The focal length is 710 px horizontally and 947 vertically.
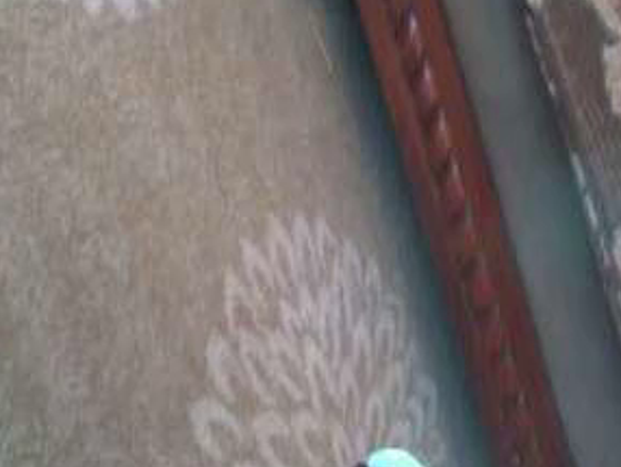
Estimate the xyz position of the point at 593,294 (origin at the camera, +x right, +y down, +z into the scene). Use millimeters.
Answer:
(280, 45, 686)

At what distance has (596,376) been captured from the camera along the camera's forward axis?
70.4 centimetres

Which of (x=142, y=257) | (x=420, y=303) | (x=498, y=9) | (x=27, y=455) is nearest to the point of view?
(x=27, y=455)

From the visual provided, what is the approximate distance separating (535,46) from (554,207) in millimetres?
133

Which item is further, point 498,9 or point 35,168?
point 498,9

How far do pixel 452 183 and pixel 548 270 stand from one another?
11.7 centimetres

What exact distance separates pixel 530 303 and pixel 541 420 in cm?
9.6

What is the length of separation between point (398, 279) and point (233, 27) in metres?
0.310

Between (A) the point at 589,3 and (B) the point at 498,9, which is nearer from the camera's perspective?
(A) the point at 589,3

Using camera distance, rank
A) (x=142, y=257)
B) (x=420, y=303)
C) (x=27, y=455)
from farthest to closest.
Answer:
1. (x=420, y=303)
2. (x=142, y=257)
3. (x=27, y=455)

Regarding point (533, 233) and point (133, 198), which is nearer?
point (133, 198)

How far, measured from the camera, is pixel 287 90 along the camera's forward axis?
0.749 m

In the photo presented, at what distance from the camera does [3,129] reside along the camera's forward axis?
1.498 ft

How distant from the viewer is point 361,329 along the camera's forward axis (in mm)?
762

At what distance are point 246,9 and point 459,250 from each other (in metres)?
0.288

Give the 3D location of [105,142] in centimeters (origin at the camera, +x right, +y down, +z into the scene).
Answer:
(-15.0, -5.0, 52.5)

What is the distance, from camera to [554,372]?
0.733m

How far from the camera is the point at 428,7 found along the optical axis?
28.09 inches

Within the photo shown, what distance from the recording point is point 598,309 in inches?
27.03

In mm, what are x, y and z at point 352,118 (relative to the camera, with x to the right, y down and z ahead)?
(52, -104, 857)

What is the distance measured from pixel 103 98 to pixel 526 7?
14.20 inches

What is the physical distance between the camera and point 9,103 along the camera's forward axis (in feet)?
1.528

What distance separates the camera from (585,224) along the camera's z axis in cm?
63.2
